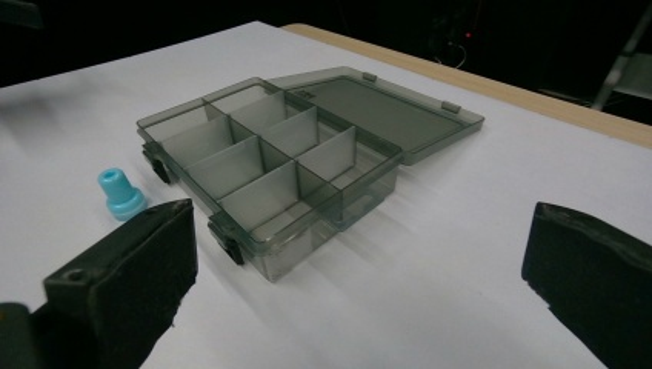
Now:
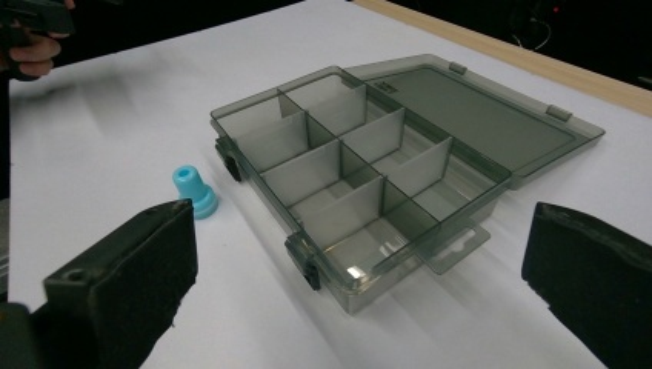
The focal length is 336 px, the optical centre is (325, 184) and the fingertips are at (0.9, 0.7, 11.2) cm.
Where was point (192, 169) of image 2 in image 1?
[118, 171]
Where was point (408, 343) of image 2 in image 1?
[322, 298]
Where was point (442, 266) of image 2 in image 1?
[343, 226]
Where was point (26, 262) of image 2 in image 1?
out of view
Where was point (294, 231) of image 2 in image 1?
[214, 211]
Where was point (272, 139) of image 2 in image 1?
[198, 140]
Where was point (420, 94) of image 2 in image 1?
[335, 99]
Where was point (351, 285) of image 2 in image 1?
[262, 246]
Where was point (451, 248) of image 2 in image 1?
[353, 213]
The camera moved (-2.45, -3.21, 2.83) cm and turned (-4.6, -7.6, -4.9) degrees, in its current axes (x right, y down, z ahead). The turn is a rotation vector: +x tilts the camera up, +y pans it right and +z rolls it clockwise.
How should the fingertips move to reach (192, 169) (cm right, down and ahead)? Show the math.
Same point in image 1: (118, 171)
Lens distortion: small
Without the rotation = (118, 171) rotated by (4.6, 7.6, 4.9) degrees = (177, 131)
Disparity in y = 131 - 169 = -38 px
Pixels from centre = 131 - 184 = -53 px
Depth = (focal length × move down - pixels from centre × move ahead) / disparity = (336 × (-3.21) - (-53) × 2.83) / (-38) = (-1078.56 - (-149.99)) / (-38) = -928.57 / (-38) = 24.4 cm
Right of the camera = (x - centre x) × depth / focal length = (192 - 325) × 24.4 / 336 = -9.7 cm
Down from the camera = (y - centre y) × depth / focal length = (169 - 184) × 24.4 / 336 = -1.1 cm
Offset = (right, down, depth) - fingertips = (-9.7, -1.1, 24.4) - (0.9, 0.7, 11.2) = (-10.6, -1.8, 13.2) cm
Is that point where the fingertips would close? no
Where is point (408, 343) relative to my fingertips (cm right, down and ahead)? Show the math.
Same point in image 1: (322, 298)
Lens distortion: small
Without the rotation = (322, 298) rotated by (4.6, 7.6, 4.9) degrees = (358, 270)
Disparity in y = 270 - 343 = -73 px
Pixels from centre = 270 - 184 = 86 px
Depth = (focal length × move down - pixels from centre × move ahead) / disparity = (336 × (-3.21) - 86 × 2.83) / (-73) = (-1078.56 - 243.38) / (-73) = -1321.94 / (-73) = 18.1 cm
Right of the camera = (x - centre x) × depth / focal length = (408 - 325) × 18.1 / 336 = 4.5 cm
Down from the camera = (y - centre y) × depth / focal length = (343 - 184) × 18.1 / 336 = 8.6 cm
Offset = (right, down, depth) - fingertips = (4.5, 8.6, 18.1) - (0.9, 0.7, 11.2) = (3.6, 7.9, 6.9) cm
Is that point where the fingertips would close? no
